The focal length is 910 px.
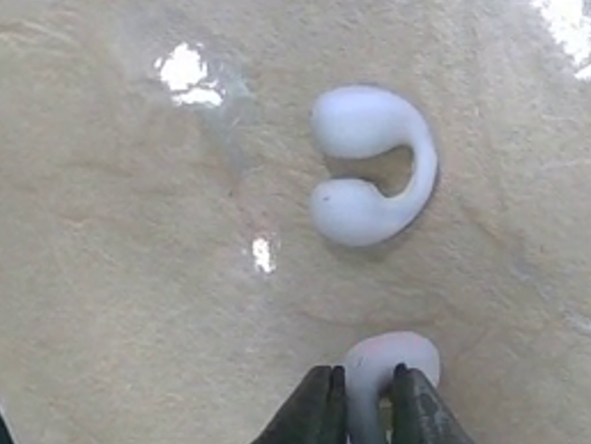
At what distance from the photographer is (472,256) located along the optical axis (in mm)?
161

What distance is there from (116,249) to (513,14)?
8.7 cm

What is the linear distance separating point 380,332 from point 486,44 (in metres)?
0.06

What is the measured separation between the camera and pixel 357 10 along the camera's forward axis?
0.561 ft

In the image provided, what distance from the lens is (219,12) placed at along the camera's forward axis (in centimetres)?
17.9

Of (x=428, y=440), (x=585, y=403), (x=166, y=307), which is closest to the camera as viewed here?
(x=428, y=440)

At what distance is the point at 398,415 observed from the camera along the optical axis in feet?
0.44

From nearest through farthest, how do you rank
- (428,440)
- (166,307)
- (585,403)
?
(428,440), (585,403), (166,307)

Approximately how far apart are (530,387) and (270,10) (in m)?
0.09

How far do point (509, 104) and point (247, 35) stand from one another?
0.170ft

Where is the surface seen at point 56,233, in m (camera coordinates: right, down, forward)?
(-0.047, 0.002, 0.184)

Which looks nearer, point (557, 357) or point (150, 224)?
point (557, 357)

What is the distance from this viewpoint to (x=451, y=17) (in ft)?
0.55

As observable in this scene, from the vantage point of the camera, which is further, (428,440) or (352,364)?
(352,364)

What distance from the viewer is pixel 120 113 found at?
0.18 metres

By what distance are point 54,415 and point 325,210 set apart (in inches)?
2.74

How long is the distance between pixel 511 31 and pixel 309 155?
4.3 centimetres

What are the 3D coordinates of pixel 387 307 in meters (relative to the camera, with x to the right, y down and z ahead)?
(0.017, 0.016, 0.165)

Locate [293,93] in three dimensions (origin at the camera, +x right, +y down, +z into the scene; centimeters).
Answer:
(0.0, -2.4, 17.3)

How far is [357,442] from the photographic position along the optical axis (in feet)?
0.51

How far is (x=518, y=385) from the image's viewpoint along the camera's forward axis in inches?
6.18

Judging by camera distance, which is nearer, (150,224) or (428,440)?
(428,440)

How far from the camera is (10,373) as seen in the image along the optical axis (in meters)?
0.18
